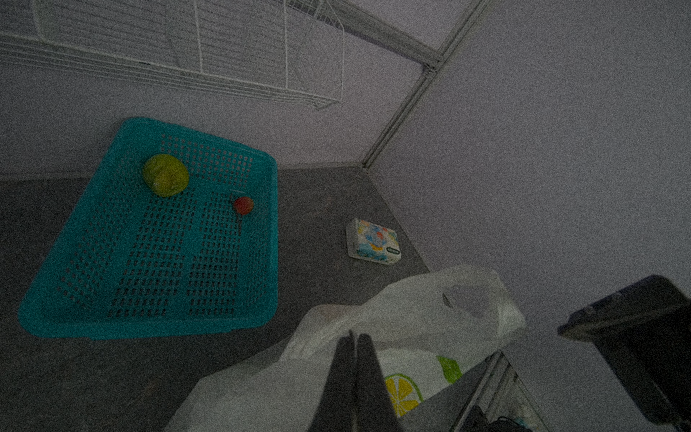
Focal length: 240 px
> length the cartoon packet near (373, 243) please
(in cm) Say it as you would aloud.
fifteen centimetres
